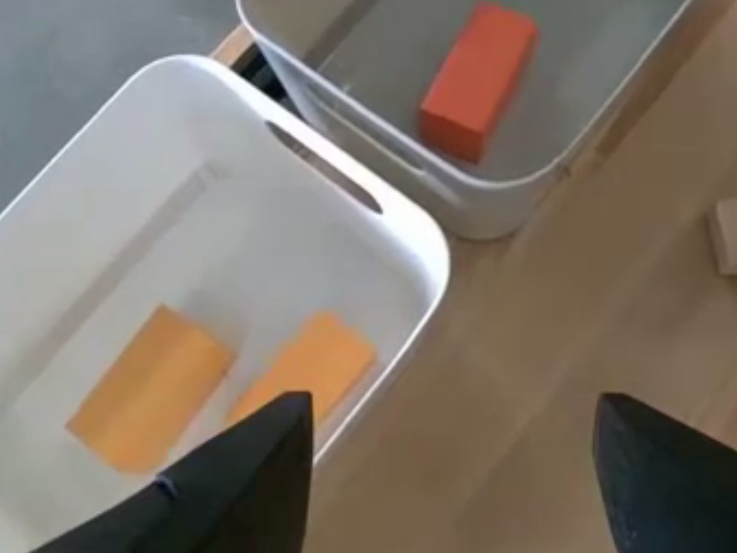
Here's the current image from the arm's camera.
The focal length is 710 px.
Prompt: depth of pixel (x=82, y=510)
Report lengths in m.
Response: 0.293 m

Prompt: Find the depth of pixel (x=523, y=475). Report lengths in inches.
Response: 10.9 in

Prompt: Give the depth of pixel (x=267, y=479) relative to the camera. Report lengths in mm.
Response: 80 mm

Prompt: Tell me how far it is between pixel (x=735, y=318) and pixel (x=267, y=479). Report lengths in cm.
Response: 26.5 cm

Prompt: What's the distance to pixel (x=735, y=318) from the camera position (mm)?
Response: 288 mm

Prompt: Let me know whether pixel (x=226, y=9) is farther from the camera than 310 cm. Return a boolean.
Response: false

